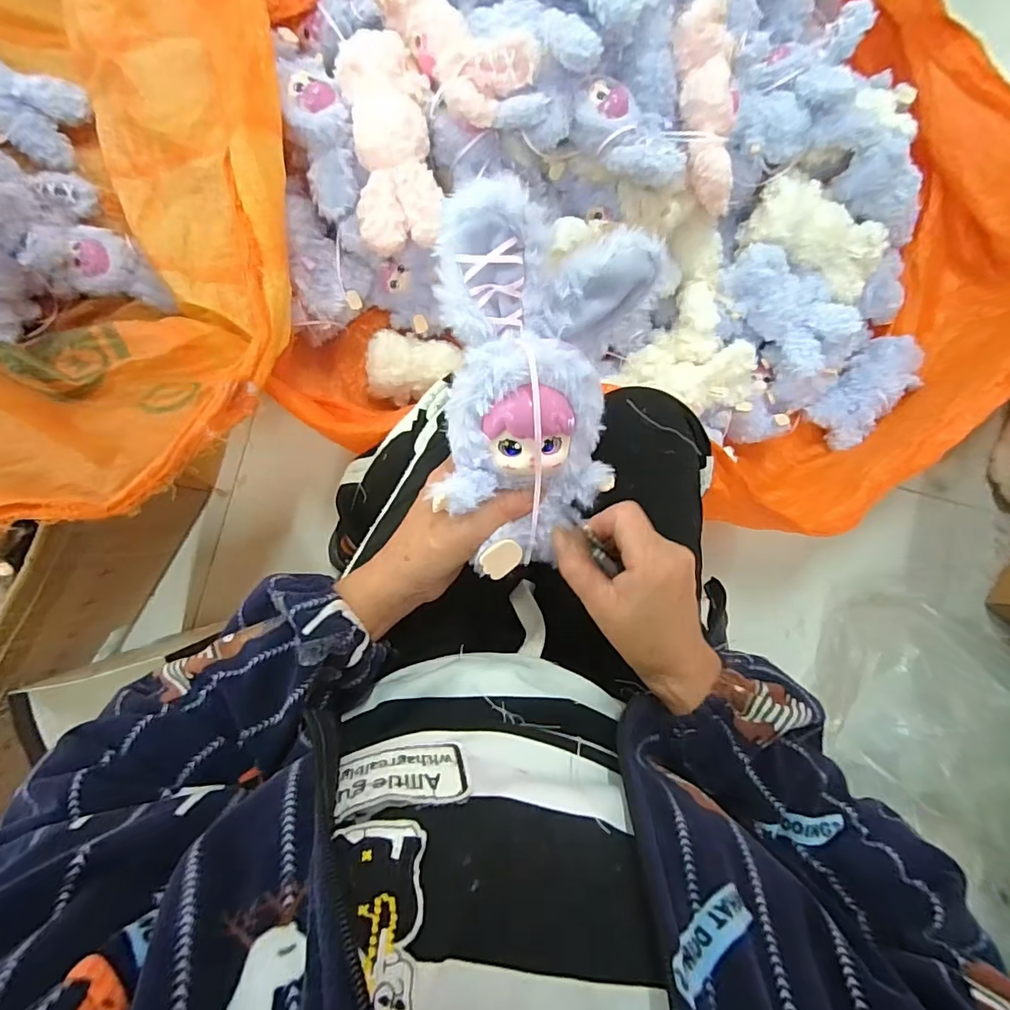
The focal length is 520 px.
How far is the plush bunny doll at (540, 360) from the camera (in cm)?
30.1
